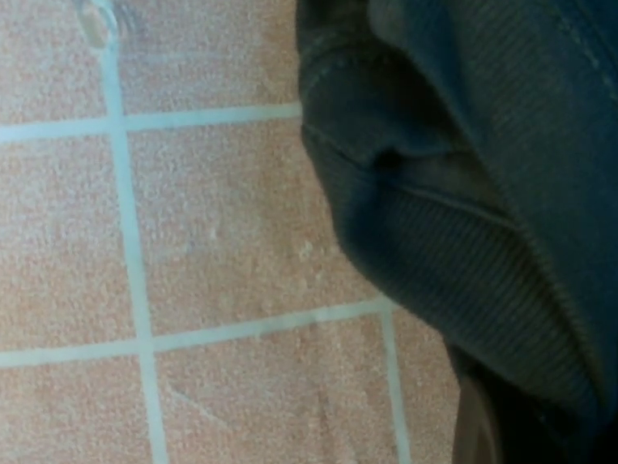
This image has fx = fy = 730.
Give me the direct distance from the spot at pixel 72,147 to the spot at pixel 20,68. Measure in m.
roughly 0.017 metres
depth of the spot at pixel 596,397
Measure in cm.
roughly 10.7 centimetres
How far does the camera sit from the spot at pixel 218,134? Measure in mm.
roughly 137 millimetres
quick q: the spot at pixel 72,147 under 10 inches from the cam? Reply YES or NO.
YES
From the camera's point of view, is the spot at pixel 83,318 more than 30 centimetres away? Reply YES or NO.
NO
